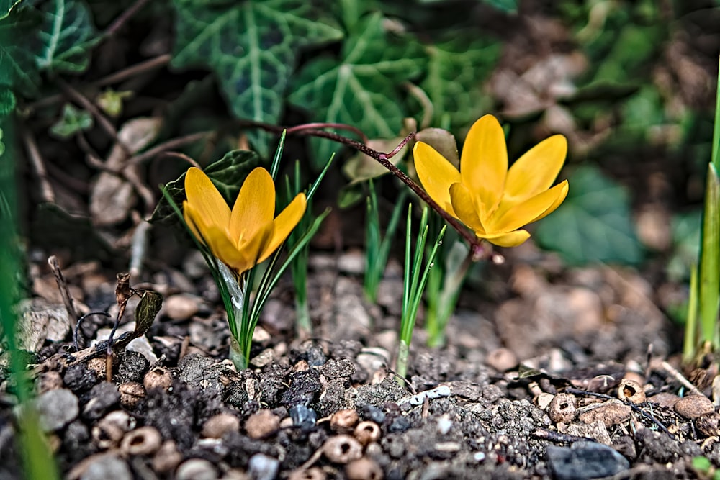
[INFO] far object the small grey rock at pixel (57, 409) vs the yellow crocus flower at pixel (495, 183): The yellow crocus flower.
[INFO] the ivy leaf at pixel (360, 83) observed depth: 15 inches.
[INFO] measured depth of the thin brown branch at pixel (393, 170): 12 inches.
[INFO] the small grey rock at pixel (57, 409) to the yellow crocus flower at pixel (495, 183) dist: 6 inches.
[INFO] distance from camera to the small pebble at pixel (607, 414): 12 inches.
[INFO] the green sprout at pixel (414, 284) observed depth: 13 inches.
